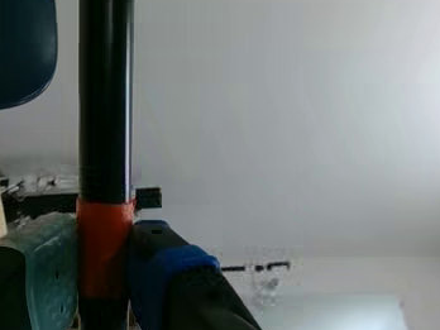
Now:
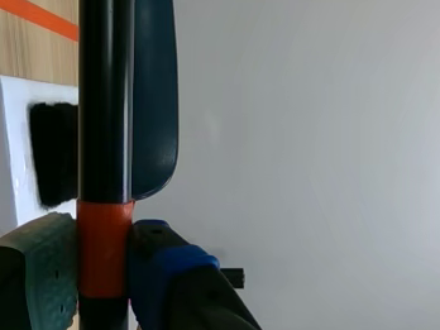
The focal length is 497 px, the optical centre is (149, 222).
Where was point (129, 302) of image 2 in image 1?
on the gripper
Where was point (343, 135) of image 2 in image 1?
[253, 41]
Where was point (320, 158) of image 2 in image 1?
[231, 66]
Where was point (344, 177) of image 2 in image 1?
[256, 86]
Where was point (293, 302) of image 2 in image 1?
[212, 217]
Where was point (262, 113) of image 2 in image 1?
[169, 17]
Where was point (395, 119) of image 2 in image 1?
[304, 22]
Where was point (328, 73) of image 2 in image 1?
out of view
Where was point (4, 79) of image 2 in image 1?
out of view
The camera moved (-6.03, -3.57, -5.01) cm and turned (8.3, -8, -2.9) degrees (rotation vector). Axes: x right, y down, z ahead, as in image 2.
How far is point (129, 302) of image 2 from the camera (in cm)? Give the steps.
Same point in image 1: it moves with the camera, so can't triangulate
Estimated depth ~ 12.4 cm
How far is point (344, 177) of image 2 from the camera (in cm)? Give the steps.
Same point in image 1: (256, 86)
Lens distortion: small
With the camera's turn undone = (256, 86) rotated by (-8.3, 8, 2.9) degrees = (332, 164)
Shift in y = 164 - 177 = -13 px
Pixels from centre = 164 - 222 = -58 px
Depth = (focal length * move down - pixels from centre * move ahead) / shift = (497 * (-3.57) - (-58) * (-5.01)) / (-13) = (-1774.29 - 290.58) / (-13) = -2064.87 / (-13) = 158.8 cm
